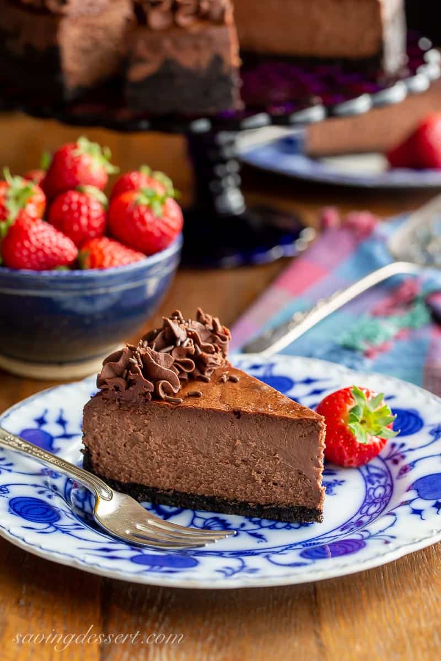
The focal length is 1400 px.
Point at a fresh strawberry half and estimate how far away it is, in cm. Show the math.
Position in the image: (355, 426)
Endpoints: (350, 466), (360, 388)
Apparent size = √((360 - 350)² + (466 - 388)²) = 79 px
Actual size ≈ 3.4 cm
Distance = focal length · actual size / apparent size = 1400 · 3.4 / 79 = 60.3 cm
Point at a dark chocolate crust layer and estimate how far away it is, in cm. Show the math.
Position in the image: (209, 501)
Endpoints: (82, 465), (321, 521)
Apparent size = √((321 - 82)² + (521 - 465)²) = 245 px
Actual size ≈ 10.4 cm
Distance = focal length · actual size / apparent size = 1400 · 10.4 / 245 = 59.4 cm
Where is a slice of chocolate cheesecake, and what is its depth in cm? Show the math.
Position in the image: (202, 429)
Endpoints: (99, 379), (323, 488)
Apparent size = √((323 - 99)² + (488 - 379)²) = 249 px
Actual size ≈ 10.5 cm
Distance = focal length · actual size / apparent size = 1400 · 10.5 / 249 = 59.0 cm
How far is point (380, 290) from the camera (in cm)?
80.2
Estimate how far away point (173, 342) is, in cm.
60.2
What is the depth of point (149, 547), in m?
0.540
